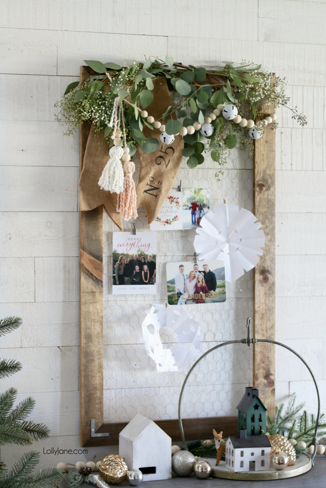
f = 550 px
checking depth order, pixel (303, 122) or the cream yarn tassel near (113, 172) nearer the camera?
Answer: the cream yarn tassel near (113, 172)
How far into the scene is the metal hoop near (249, 342), counting from the camera? Measure in m.
Answer: about 1.48 m
In the actual world, the cream yarn tassel near (113, 172) is how far from the paper snowflake ornament near (230, 238)? Measure in m.
Answer: about 0.41 m
Measure the teal house ornament near (251, 413) to the eucalyptus garland near (187, 111), straight line. Measure in m.
Answer: about 0.85 m
Less than 4 m between the lens and the eucalyptus garland near (187, 111)? Write 1 for yes and 0 for no.
Answer: 1
Guess how far the teal house ornament near (251, 413) is from the lens. Measure in m.
Answer: about 1.45 m
At what distance from the camera does the white wooden house near (146, 448) appear? Measure in m.
Answer: about 1.40 m
